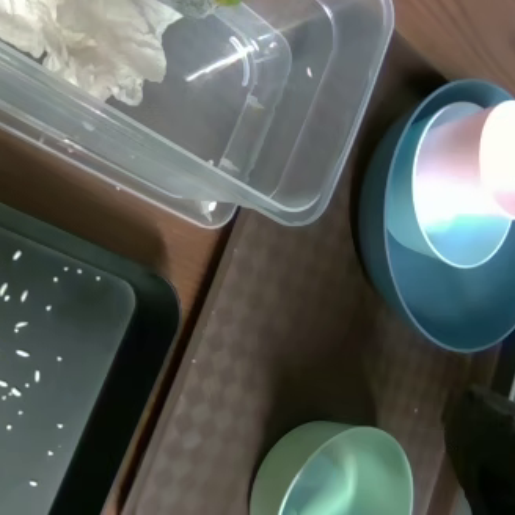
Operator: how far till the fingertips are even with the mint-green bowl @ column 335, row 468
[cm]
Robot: 18.9
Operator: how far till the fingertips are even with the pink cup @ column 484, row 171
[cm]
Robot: 22.6
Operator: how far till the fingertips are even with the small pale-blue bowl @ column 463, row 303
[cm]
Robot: 27.6
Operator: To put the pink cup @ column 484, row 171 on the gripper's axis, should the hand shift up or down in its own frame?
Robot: down
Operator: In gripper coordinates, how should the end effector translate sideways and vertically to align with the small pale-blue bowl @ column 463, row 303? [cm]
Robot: 20.6 right; 16.1 down
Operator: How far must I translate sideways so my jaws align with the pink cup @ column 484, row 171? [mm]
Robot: 168 right
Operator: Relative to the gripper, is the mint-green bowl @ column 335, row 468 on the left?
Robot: no
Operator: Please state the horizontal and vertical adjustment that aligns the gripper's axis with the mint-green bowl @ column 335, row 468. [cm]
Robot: 9.2 right; 24.8 down
